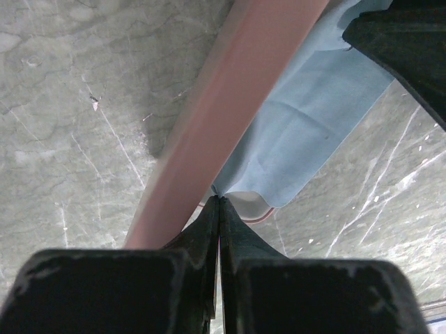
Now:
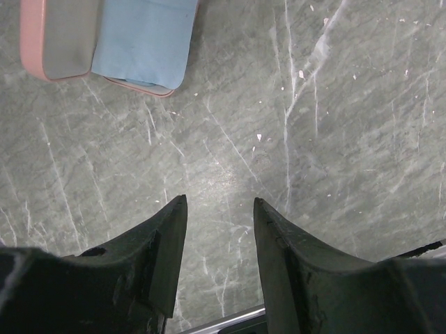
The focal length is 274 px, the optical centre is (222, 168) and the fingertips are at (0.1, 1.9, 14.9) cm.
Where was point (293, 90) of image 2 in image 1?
[361, 210]
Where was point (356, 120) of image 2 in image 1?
[397, 235]
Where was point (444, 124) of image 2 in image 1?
out of view
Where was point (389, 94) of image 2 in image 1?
[434, 220]
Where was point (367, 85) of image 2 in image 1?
[423, 213]
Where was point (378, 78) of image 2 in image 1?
[434, 209]
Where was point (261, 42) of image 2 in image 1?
[358, 168]
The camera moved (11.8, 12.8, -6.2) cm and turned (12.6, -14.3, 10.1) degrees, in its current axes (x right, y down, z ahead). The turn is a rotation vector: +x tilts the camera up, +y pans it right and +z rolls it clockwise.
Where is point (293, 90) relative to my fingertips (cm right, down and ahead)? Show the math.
Same point in image 1: (361, 210)
Lens distortion: small
With the camera's turn undone = (361, 210) rotated by (-12.6, 14.3, -10.1) degrees = (487, 250)
Disparity in x = 487 - 293 = 194 px
Pixels from centre = 487 - 222 = 265 px
Depth = (focal length * move right - pixels from centre * move ahead) / disparity = (274 * 11.8 - 265 * (-6.2)) / 194 = (3233.2 - (-1643)) / 194 = 4876.2 / 194 = 25.1 cm
Right of the camera = (x - centre x) * depth / focal length = (293 - 222) * 25.1 / 274 = 6.5 cm
Down from the camera = (y - centre y) * depth / focal length = (90 - 168) * 25.1 / 274 = -7.1 cm
From the fingertips = (right, down, depth) - fingertips = (6.5, -7.1, 25.1) - (0.1, 1.9, 14.9) = (6.4, -9.0, 10.2) cm
Is that point where the fingertips would close? no
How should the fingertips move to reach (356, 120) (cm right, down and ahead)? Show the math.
Same point in image 1: (397, 235)
Lens distortion: small
With the camera's turn undone = (397, 235) rotated by (-12.6, 14.3, -10.1) degrees = (556, 279)
Disparity in x = 556 - 356 = 200 px
Pixels from centre = 556 - 222 = 334 px
Depth = (focal length * move right - pixels from centre * move ahead) / disparity = (274 * 11.8 - 334 * (-6.2)) / 200 = (3233.2 - (-2070.8)) / 200 = 5304 / 200 = 26.5 cm
Right of the camera ~ 13.1 cm
Down from the camera ~ -4.7 cm
From the fingertips = (right, down, depth) - fingertips = (13.1, -4.7, 26.5) - (0.1, 1.9, 14.9) = (13.0, -6.6, 11.6) cm
Is that point where the fingertips would close? no
